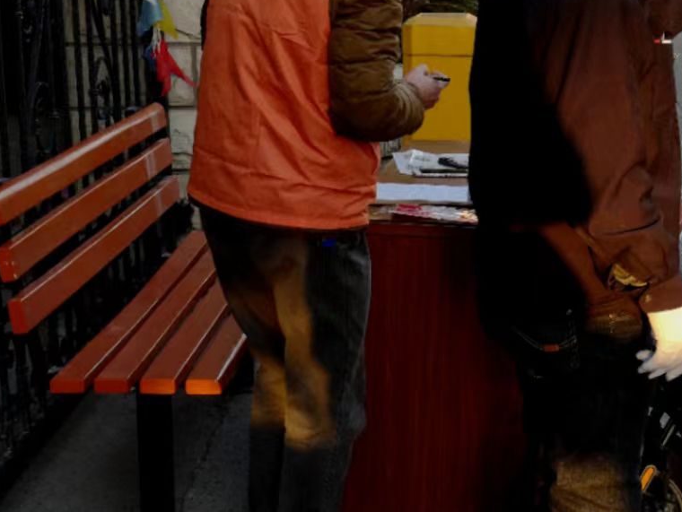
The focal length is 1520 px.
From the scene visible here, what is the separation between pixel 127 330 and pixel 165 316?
169mm

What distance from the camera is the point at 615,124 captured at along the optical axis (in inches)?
112

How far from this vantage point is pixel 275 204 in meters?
3.82

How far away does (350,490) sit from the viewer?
14.2 ft

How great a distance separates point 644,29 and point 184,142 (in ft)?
12.6

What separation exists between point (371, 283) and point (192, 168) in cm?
56

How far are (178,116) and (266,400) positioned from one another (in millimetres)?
2612

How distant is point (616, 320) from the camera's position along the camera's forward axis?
3022 mm

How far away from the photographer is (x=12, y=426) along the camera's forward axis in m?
4.83

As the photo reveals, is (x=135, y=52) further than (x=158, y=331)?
Yes

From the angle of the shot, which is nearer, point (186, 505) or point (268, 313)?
point (268, 313)

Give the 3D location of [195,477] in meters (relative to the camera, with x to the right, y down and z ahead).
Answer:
(-0.47, 0.72, 5.01)

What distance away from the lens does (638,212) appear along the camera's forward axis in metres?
2.88

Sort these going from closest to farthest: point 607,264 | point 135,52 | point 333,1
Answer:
point 607,264, point 333,1, point 135,52

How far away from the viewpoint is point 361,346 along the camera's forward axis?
3.98 m

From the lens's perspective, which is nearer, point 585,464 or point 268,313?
point 585,464

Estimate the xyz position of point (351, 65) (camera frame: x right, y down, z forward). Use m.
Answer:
(0.03, -0.46, 3.69)

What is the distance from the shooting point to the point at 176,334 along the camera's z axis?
15.1 feet

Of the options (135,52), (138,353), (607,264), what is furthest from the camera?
(135,52)

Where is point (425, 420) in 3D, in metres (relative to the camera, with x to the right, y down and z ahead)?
(0.23, 0.45, 4.22)

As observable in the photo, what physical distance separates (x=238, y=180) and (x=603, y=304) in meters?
1.18

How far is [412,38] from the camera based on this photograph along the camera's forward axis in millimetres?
7531

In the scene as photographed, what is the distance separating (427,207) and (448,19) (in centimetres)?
348
